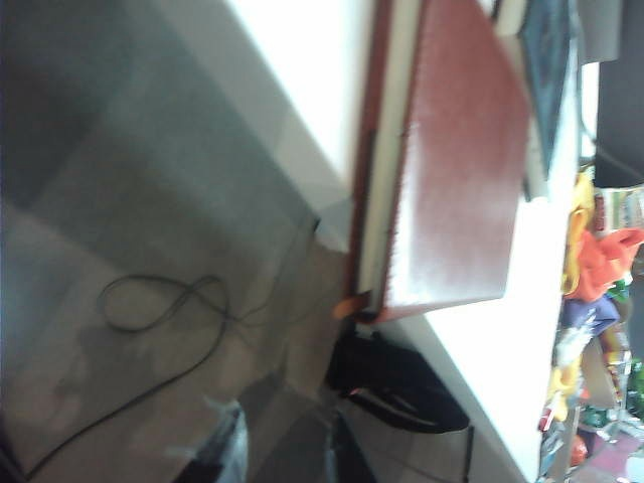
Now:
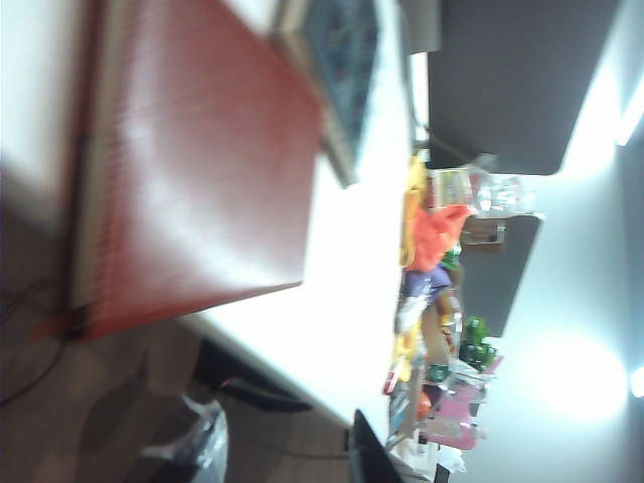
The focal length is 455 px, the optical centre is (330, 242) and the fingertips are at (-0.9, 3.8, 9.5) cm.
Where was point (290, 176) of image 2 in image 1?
[507, 181]
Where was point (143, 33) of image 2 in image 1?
[427, 37]
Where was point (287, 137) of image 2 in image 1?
[507, 141]
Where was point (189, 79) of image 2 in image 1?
[454, 78]
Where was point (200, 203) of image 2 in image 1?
[450, 202]
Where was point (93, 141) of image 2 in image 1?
[380, 134]
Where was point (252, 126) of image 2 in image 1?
[486, 128]
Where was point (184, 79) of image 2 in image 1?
[452, 78]
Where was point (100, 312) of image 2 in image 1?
[385, 298]
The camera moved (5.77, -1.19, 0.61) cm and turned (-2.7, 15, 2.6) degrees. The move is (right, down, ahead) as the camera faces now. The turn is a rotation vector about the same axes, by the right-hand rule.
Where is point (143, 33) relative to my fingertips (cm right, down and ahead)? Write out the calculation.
In image 1: (427, 37)
Lens distortion: small
Without the rotation = (427, 37) rotated by (2.7, -15, -2.6) degrees = (297, 13)
Shift in x = 297 − 143 = 154 px
Pixels from centre = 297 − 330 = -33 px
Depth = (focal length × move right − pixels from centre × move ahead) ÷ shift = (455 × 5.77 − (-33) × 0.61) ÷ 154 = (2625.35 − (-20.13)) ÷ 154 = 2645.48 ÷ 154 = 17.2 cm
Right of the camera = (x − centre x) × depth ÷ focal length = (143 − 330) × 17.2 ÷ 455 = -7.1 cm
Down from the camera = (y − centre y) × depth ÷ focal length = (33 − 242) × 17.2 ÷ 455 = -7.9 cm
From the fingertips = (right, down, depth) − fingertips = (-7.1, -7.9, 17.2) − (-0.9, 3.8, 9.5) = (-6.2, -11.7, 7.7) cm
If I closed now, would that point be between the fingertips? no
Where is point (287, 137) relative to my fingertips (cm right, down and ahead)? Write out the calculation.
In image 1: (507, 141)
Lens distortion: small
Without the rotation = (507, 141) rotated by (2.7, -15, -2.6) degrees = (376, 120)
Shift in x = 376 − 287 = 89 px
Pixels from centre = 376 − 330 = 46 px
Depth = (focal length × move right − pixels from centre × move ahead) ÷ shift = (455 × 5.77 − 46 × 0.61) ÷ 89 = (2625.35 − 28.06) ÷ 89 = 2597.29 ÷ 89 = 29.2 cm
Right of the camera = (x − centre x) × depth ÷ focal length = (287 − 330) × 29.2 ÷ 455 = -2.8 cm
Down from the camera = (y − centre y) × depth ÷ focal length = (137 − 242) × 29.2 ÷ 455 = -6.7 cm
From the fingertips = (right, down, depth) − fingertips = (-2.8, -6.7, 29.2) − (-0.9, 3.8, 9.5) = (-1.9, -10.5, 19.7) cm
If I closed now, would that point be between the fingertips? no
